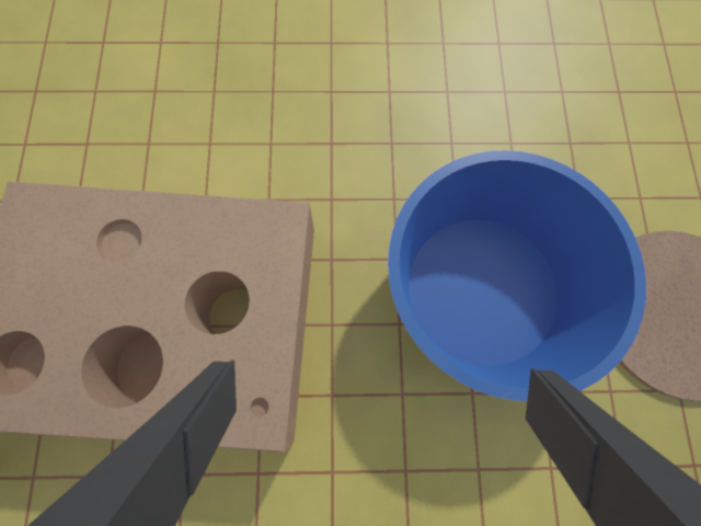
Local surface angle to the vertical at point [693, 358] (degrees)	90 deg
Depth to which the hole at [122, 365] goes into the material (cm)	3 cm
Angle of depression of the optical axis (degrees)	74 deg
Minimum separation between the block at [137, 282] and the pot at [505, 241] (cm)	4 cm
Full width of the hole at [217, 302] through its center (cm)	3 cm
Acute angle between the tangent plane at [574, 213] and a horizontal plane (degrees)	77 deg
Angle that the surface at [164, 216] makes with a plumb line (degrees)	90 deg
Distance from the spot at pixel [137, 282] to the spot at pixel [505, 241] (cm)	18 cm
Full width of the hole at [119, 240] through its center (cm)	2 cm
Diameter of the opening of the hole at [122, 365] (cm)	3 cm
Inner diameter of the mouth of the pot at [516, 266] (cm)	10 cm
